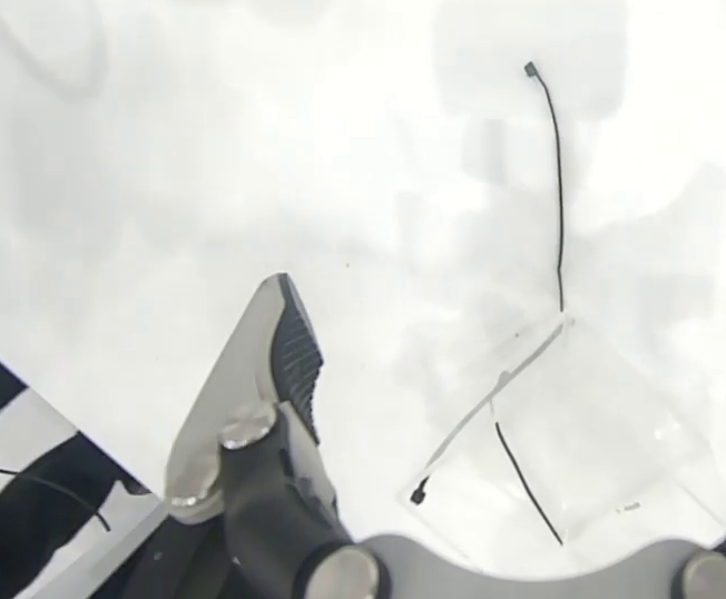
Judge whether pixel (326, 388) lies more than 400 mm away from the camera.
No.
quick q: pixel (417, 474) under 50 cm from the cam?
Yes.
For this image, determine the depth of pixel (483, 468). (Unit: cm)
24.0 cm.
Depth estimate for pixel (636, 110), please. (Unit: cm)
14.9 cm.
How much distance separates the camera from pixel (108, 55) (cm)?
23.6 cm.
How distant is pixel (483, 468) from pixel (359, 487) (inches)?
2.7 in.
